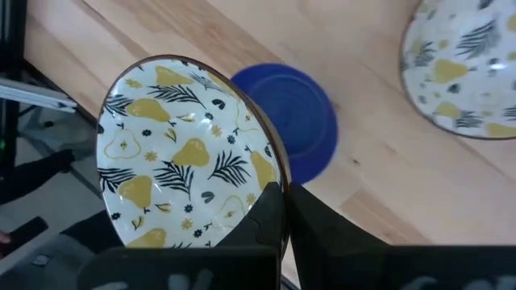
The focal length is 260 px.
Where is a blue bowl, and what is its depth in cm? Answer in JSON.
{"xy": [287, 93], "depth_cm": 25.4}
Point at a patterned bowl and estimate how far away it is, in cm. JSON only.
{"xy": [189, 147], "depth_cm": 14.8}
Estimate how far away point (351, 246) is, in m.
0.058
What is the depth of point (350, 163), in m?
0.271
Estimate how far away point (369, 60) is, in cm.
23.1
